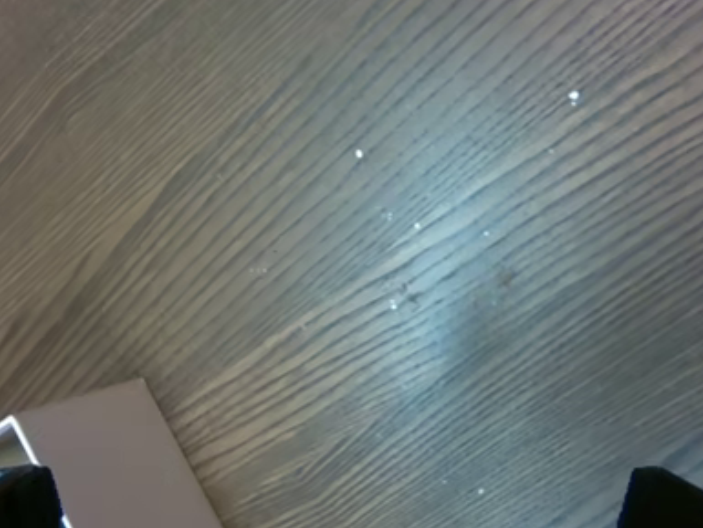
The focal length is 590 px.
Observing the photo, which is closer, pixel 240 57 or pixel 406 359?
pixel 406 359

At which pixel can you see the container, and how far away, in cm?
(145, 479), 32.4 cm

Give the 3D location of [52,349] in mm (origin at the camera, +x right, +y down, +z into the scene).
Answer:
(-206, 59, 397)

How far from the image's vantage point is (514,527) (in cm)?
31.3

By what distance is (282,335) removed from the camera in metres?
0.350

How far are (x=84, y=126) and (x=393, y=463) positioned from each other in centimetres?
29.2

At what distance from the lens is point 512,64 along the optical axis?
1.035ft

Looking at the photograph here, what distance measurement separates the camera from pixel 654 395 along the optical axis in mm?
295

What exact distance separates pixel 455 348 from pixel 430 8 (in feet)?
0.607

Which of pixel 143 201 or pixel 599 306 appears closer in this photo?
pixel 599 306

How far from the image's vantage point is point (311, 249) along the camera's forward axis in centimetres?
34.6

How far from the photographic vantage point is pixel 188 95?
14.50 inches

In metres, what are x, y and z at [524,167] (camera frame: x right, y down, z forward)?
(0.090, -0.050, 0.313)

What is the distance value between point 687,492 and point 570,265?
24.0cm

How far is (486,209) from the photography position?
31.9 cm

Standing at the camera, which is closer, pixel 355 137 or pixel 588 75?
pixel 588 75

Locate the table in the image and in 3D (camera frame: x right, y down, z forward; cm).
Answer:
(482,232), at (7.0, -1.6, 31.9)

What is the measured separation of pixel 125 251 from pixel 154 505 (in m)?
0.160

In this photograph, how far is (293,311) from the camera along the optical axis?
348 mm
